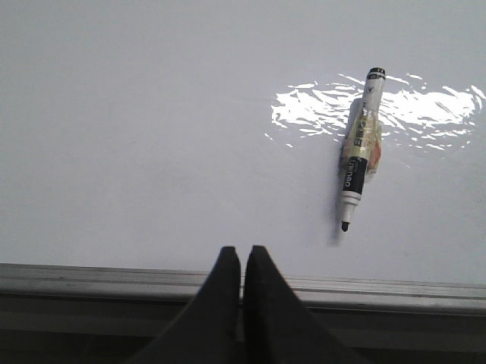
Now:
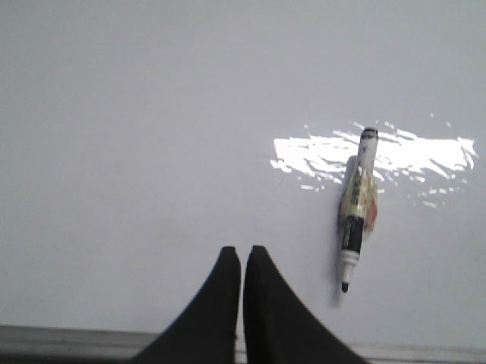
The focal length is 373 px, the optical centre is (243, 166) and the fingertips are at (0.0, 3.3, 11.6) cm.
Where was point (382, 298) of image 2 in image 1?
[382, 237]
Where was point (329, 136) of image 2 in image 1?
[333, 79]
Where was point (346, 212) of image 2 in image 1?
[349, 154]
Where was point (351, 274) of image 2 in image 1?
[352, 213]
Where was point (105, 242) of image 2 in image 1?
[100, 183]
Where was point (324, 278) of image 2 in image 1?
[324, 218]
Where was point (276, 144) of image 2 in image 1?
[276, 89]
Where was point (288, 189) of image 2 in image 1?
[289, 133]
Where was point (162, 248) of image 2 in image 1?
[159, 189]
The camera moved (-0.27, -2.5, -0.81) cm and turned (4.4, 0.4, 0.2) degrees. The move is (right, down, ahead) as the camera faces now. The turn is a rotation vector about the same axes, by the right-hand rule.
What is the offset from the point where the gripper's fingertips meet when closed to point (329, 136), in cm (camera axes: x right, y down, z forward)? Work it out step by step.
Match in image 1: (333, 79)
Lens distortion: small
Without the rotation = (333, 79) rotated by (-4.4, -0.4, -0.2) degrees = (329, 109)
Parallax in y = 109 - 136 = -27 px
Pixels from centre = 109 - 166 = -57 px
Depth = (focal length * move down - pixels from centre * move ahead) / parallax = (373 * (-2.5) - (-57) * (-0.81)) / (-27) = (-932.5 - 46.17) / (-27) = -978.67 / (-27) = 36.2 cm
Right of the camera = (x - centre x) * depth / focal length = (329 - 243) * 36.2 / 373 = 8.3 cm
Down from the camera = (y - centre y) * depth / focal length = (136 - 166) * 36.2 / 373 = -2.9 cm
From the fingertips = (right, down, depth) - fingertips = (8.3, -2.9, 36.2) - (0.0, 3.3, 11.6) = (8.3, -6.2, 24.6) cm
Would the fingertips close on that exact spot? no
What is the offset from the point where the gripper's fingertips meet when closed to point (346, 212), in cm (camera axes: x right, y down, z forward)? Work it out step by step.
Match in image 1: (349, 154)
Lens distortion: small
Without the rotation = (349, 154) rotated by (-4.4, -0.4, -0.2) degrees = (346, 182)
Parallax in y = 182 - 212 = -30 px
Pixels from centre = 182 - 166 = 16 px
Depth = (focal length * move down - pixels from centre * move ahead) / parallax = (373 * (-2.5) - 16 * (-0.81)) / (-30) = (-932.5 - (-12.96)) / (-30) = -919.54 / (-30) = 30.7 cm
Right of the camera = (x - centre x) * depth / focal length = (346 - 243) * 30.7 / 373 = 8.5 cm
Down from the camera = (y - centre y) * depth / focal length = (212 - 166) * 30.7 / 373 = 3.8 cm
From the fingertips = (right, down, depth) - fingertips = (8.5, 3.8, 30.7) - (0.0, 3.3, 11.6) = (8.5, 0.5, 19.1) cm
Would the fingertips close on that exact spot? no
